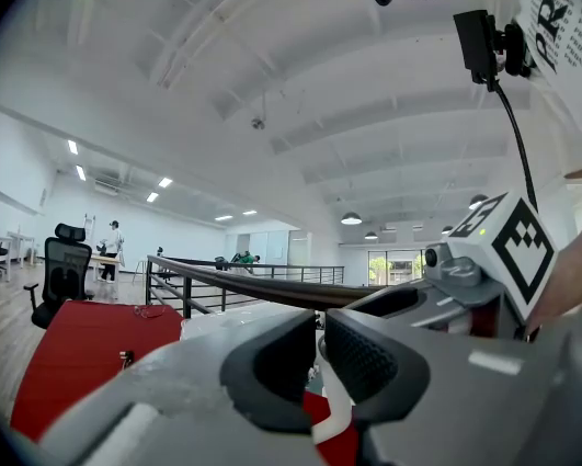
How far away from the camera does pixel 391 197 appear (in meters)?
4.584

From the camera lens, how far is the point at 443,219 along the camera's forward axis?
14.657 feet

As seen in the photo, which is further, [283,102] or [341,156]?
[341,156]

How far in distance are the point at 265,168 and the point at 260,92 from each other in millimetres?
1581

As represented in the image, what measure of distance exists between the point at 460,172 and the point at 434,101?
2462 mm

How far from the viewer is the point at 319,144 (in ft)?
10.833

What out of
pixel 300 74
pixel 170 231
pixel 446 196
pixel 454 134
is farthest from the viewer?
pixel 170 231

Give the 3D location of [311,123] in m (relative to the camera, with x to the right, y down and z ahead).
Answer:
(0.353, -2.093, 2.767)

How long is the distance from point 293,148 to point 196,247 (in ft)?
15.607

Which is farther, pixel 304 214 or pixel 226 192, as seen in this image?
pixel 304 214

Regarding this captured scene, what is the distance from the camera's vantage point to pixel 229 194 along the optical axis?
2908 millimetres

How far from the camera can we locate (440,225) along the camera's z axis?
177.57 inches

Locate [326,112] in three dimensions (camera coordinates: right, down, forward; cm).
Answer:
(57.4, -215.2, 248.1)

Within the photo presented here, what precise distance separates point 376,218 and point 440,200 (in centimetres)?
227.0

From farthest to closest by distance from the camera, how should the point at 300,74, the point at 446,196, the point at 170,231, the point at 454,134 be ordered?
the point at 170,231 > the point at 446,196 > the point at 454,134 > the point at 300,74

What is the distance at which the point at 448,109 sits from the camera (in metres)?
1.586

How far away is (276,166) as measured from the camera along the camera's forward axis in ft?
12.188

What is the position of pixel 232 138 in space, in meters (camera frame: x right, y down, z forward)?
(-1.101, -1.708, 2.738)

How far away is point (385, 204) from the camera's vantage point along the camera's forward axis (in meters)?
4.955

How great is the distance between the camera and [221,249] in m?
5.935

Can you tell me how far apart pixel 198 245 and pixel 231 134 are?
4.313 metres

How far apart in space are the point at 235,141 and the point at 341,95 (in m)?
2.024

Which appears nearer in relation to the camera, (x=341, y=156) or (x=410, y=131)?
(x=410, y=131)
